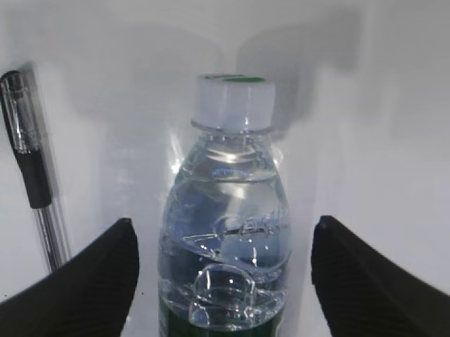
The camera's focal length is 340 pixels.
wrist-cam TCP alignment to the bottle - 0.1cm to the right and 1.4cm down
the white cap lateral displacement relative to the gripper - 0.6cm to the right
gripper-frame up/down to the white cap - 2.8cm up
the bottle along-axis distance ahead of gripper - 0.7cm
